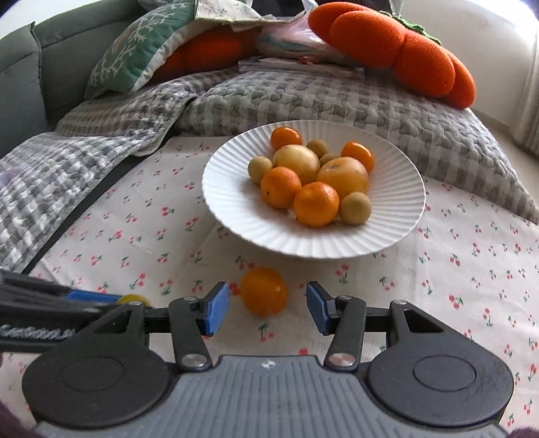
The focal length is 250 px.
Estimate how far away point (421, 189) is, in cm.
19.6
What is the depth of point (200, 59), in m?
0.456
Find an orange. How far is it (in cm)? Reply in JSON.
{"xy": [264, 295], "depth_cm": 16.5}
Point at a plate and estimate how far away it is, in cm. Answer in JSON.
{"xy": [236, 216], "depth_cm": 19.8}
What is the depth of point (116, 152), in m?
0.293
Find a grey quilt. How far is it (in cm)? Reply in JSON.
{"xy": [303, 98], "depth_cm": 31.3}
